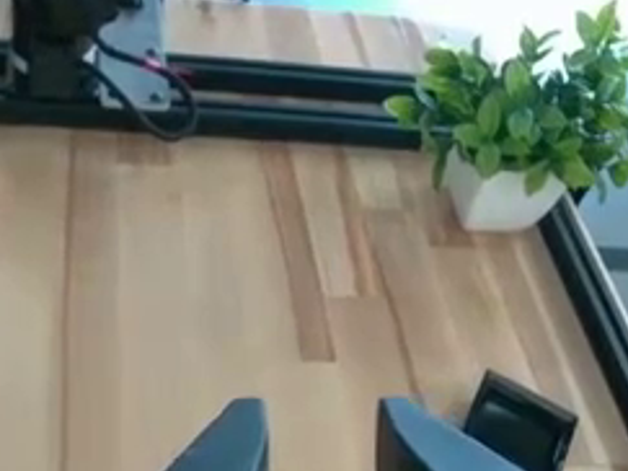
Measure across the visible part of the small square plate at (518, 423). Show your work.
True span ~ 6.3 cm
Edges: (470, 402), (567, 451)
Apparent span = sqrt((567 - 470)**2 + (451 - 402)**2) = 109 px
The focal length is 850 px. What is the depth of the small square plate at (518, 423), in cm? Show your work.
Distance from the camera = focal length * true span / apparent span = 850 * 6.3 / 109 = 49.1 cm
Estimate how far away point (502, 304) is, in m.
0.58
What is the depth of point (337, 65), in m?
0.69
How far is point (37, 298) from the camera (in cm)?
51.0
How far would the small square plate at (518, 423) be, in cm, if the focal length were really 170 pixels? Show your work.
Distance from the camera = focal length * true span / apparent span = 170 * 6.3 / 109 = 9.8 cm
